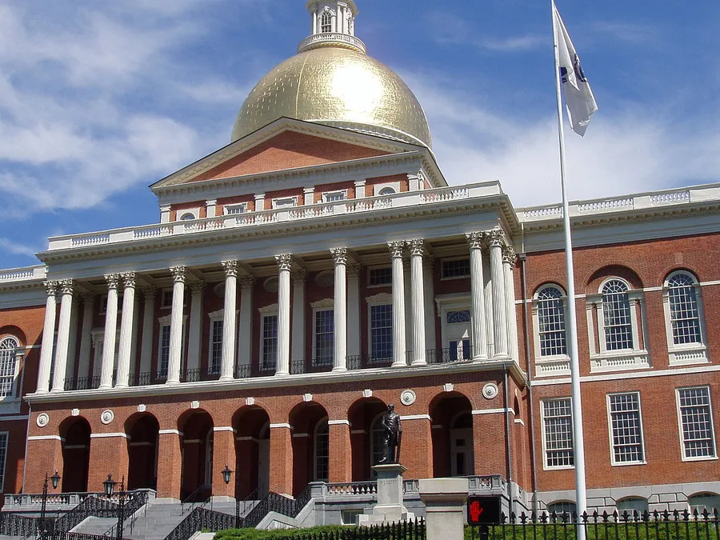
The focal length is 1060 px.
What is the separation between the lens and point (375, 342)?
157 feet

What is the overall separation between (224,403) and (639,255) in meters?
19.3

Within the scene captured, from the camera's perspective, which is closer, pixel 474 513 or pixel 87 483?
pixel 474 513

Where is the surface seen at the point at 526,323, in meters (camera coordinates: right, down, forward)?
(7.37, 2.38, 47.11)

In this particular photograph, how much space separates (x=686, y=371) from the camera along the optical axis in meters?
44.3

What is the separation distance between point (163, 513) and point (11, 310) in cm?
1870

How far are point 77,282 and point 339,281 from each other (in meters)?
13.6

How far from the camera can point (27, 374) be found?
180 ft

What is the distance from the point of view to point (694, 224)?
46.1 metres

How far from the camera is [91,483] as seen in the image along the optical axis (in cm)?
4700

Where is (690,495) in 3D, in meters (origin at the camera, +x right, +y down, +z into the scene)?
(13.21, 9.01, 42.53)

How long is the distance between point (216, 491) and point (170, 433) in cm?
362

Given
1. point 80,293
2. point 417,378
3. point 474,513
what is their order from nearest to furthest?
point 474,513 < point 417,378 < point 80,293

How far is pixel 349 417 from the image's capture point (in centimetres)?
4463

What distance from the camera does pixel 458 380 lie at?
43176mm

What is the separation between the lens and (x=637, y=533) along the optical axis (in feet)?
61.6

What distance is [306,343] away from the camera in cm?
4848

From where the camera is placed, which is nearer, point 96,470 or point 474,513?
point 474,513

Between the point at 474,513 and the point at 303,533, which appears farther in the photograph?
the point at 303,533

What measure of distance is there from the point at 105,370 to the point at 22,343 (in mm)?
9344

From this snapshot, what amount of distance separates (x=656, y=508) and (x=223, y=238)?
22096mm

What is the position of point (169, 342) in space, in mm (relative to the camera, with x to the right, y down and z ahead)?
(-9189, 3468, 50661)

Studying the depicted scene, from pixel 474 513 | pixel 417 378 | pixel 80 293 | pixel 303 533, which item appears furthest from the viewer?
pixel 80 293
